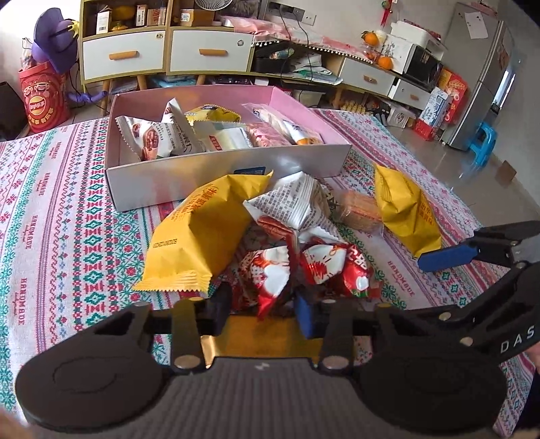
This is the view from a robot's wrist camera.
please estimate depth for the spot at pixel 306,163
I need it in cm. 25 centimetres
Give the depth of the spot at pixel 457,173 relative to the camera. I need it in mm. 1479 millimetres
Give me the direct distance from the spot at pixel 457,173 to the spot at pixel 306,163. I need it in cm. 195 centimetres
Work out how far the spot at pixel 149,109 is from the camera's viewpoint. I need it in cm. 30 centimetres
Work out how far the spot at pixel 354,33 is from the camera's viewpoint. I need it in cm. 120 centimetres
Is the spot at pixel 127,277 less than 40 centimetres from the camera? yep
